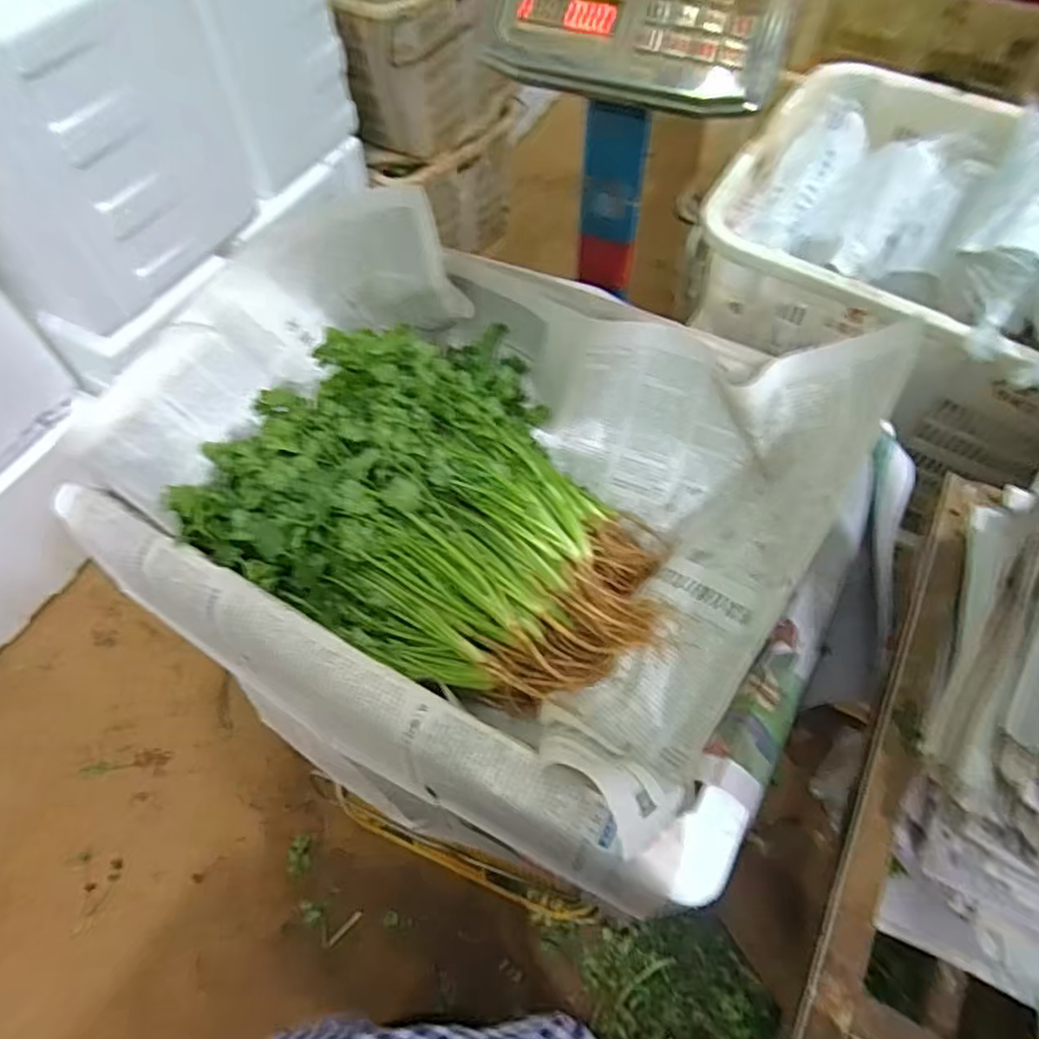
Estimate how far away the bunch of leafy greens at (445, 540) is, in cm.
60.7
